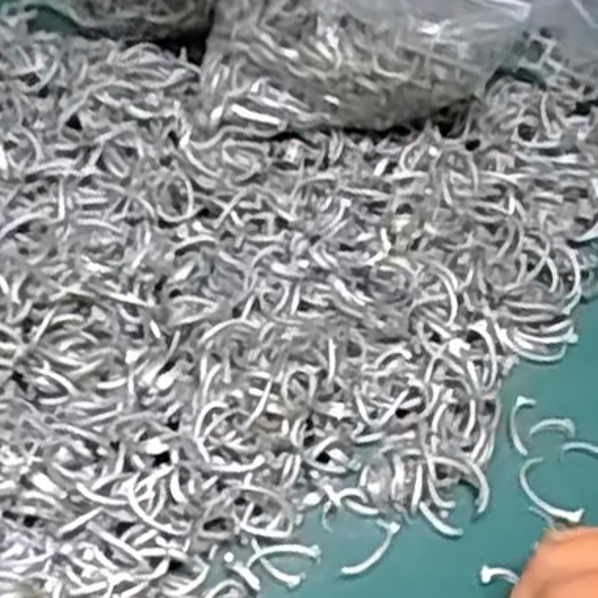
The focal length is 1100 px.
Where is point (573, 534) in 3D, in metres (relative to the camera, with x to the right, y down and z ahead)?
(0.095, 0.081, 0.373)

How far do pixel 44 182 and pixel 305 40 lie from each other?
0.465 ft

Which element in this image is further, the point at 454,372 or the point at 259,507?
the point at 454,372

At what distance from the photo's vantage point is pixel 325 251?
1.673ft

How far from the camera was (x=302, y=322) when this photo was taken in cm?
47.7

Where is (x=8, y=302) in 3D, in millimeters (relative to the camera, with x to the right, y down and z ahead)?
(-120, 2, 455)

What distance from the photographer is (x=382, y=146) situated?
0.555 metres

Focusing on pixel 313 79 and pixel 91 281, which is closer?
pixel 91 281

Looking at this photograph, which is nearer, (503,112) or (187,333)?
(187,333)

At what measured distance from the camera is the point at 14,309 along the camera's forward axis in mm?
453

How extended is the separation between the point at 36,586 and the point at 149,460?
0.066m

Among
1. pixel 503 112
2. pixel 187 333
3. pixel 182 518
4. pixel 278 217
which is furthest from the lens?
pixel 503 112

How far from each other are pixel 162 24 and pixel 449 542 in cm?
33.7

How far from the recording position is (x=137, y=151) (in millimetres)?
531

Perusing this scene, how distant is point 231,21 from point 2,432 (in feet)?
0.806

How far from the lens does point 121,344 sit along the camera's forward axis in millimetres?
461

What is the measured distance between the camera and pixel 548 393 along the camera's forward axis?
0.472 m

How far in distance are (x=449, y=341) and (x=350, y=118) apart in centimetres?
13.2

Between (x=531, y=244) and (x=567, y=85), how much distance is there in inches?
5.24

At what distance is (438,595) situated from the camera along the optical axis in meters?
0.408

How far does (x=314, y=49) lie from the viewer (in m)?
0.532

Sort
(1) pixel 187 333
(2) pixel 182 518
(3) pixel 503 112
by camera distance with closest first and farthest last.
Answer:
(2) pixel 182 518
(1) pixel 187 333
(3) pixel 503 112

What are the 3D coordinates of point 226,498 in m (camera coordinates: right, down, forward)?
(-0.028, 0.077, 0.422)
